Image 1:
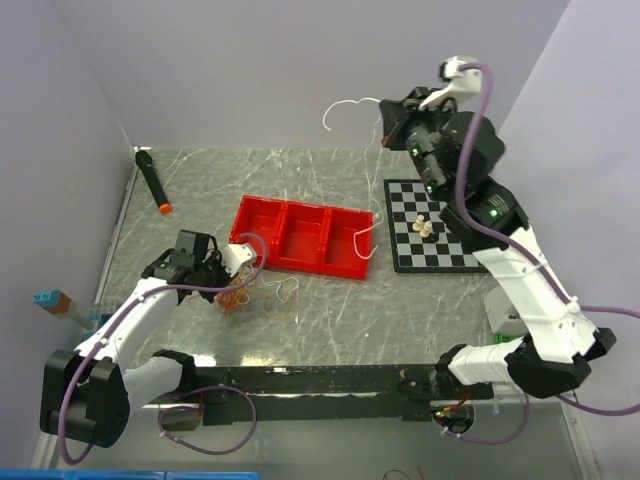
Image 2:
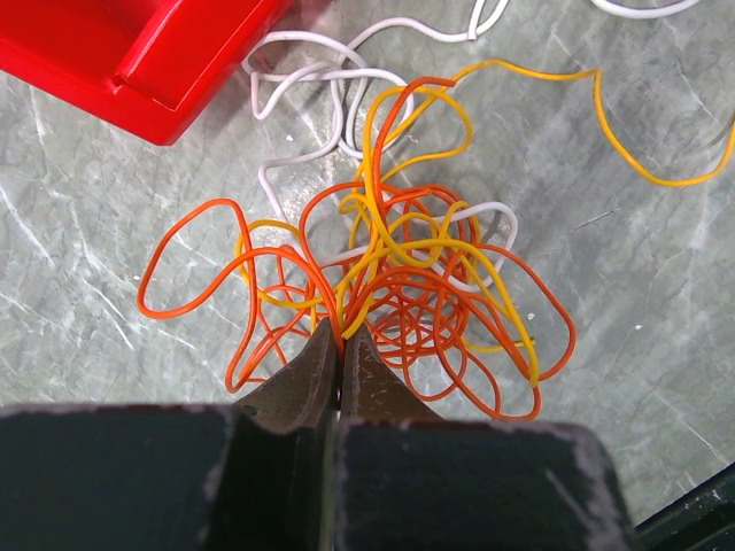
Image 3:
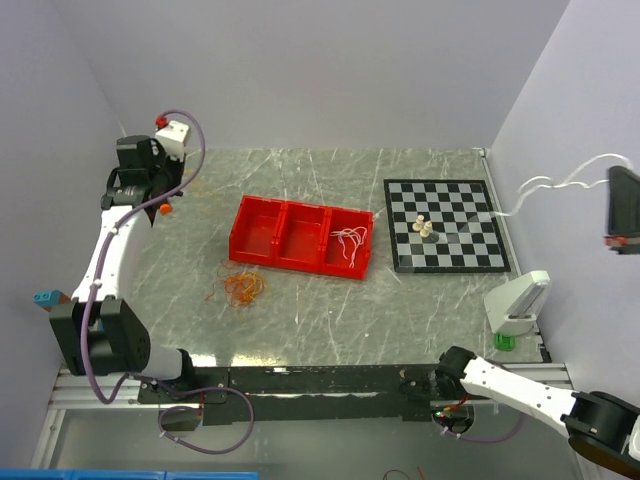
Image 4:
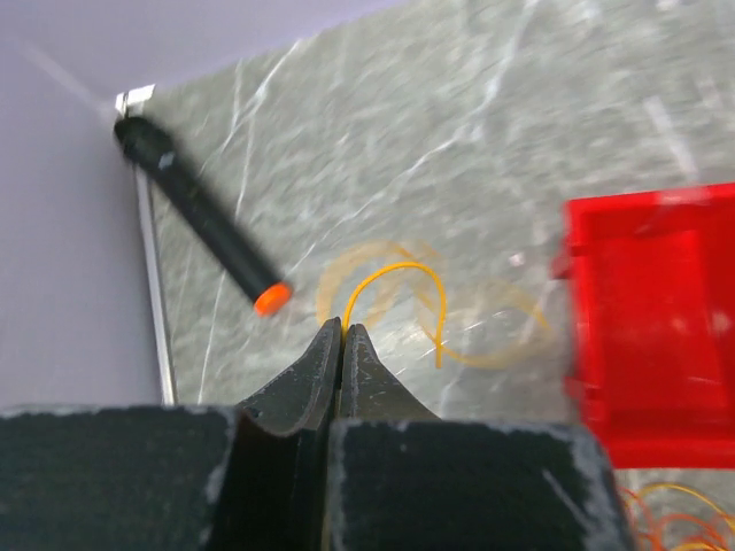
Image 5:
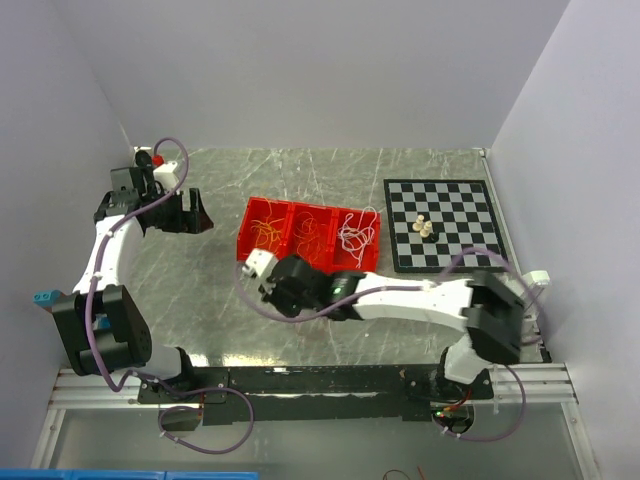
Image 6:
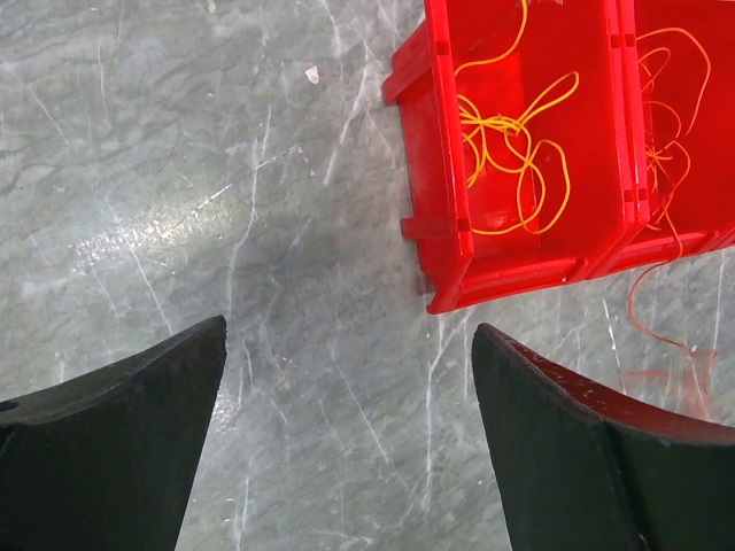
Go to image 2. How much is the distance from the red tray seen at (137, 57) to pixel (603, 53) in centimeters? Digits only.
15.8
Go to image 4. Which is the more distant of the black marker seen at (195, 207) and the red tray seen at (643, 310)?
black marker
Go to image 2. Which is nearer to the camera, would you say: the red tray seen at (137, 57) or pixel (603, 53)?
red tray seen at (137, 57)
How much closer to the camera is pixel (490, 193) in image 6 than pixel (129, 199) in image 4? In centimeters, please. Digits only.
16.6
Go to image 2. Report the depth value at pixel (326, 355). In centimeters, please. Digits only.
11.0
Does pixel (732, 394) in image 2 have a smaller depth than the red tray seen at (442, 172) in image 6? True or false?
True.
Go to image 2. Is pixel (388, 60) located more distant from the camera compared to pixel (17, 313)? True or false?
False.
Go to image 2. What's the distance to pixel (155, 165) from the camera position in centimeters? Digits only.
19.6
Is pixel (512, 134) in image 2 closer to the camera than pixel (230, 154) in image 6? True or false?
True.
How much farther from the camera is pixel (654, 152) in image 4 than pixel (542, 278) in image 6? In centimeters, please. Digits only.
6.1
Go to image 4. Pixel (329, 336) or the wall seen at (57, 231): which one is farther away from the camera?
wall seen at (57, 231)
